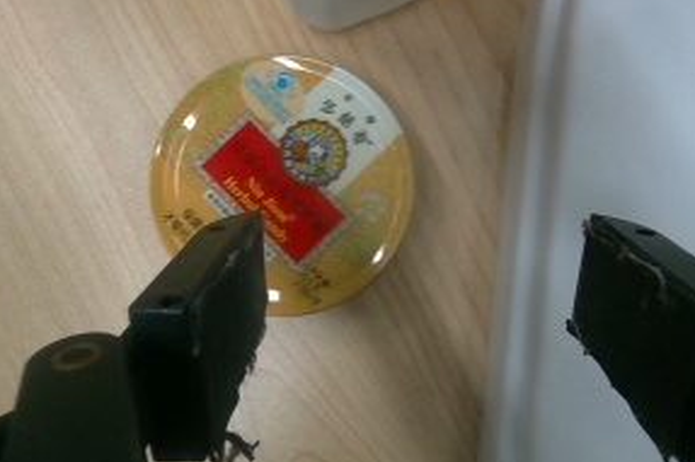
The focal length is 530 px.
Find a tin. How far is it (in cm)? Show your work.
Pixel: (279, 180)
Opposite edges: (174, 108), (396, 246)
Size in pixels = sqrt((396 - 174)^2 + (246 - 108)^2) = 261 px
True size: about 6.9 cm
Depth = focal length * true size / size in pixels = 530 * 6.9 / 261 = 14.0 cm
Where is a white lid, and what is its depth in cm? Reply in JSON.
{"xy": [681, 93], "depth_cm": 13.9}
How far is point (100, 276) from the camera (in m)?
0.160
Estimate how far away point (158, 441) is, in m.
0.071
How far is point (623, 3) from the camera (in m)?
0.140
